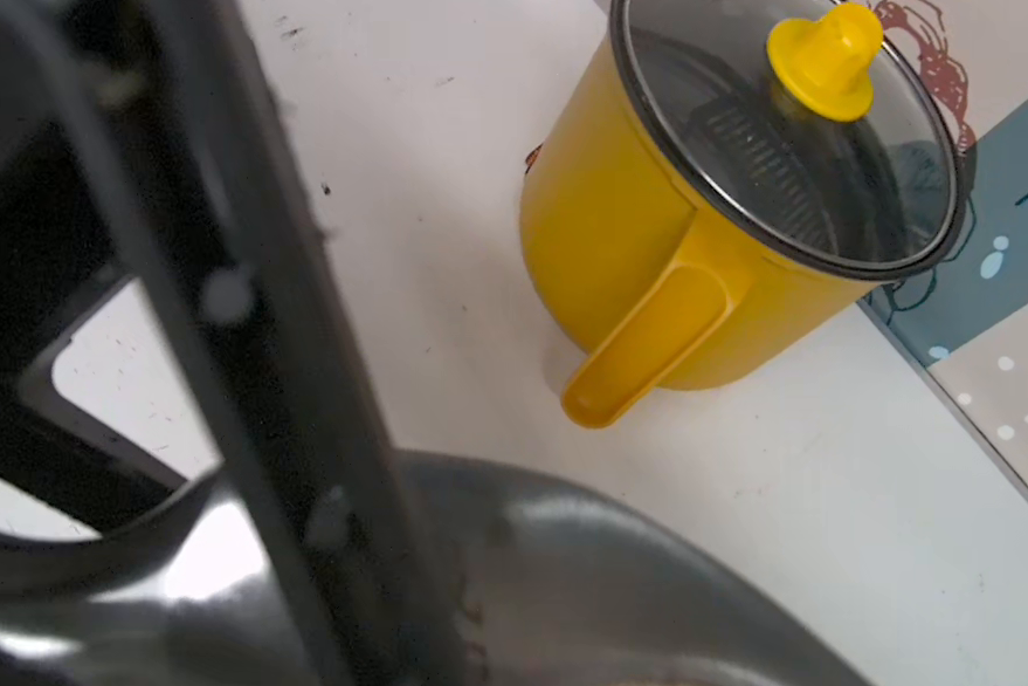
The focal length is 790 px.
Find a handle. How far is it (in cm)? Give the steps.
Pixel: (703, 285)
Edge pixels: (591, 428), (738, 231)
Apparent size = sqrt((738 - 591)^2 + (428 - 231)^2) = 246 px
Physical size ≈ 9.7 cm
Distance = focal length * physical size / apparent size = 790 * 9.7 / 246 = 31.2 cm
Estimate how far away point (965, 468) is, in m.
0.458
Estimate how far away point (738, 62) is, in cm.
32.3
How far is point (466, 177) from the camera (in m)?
0.427
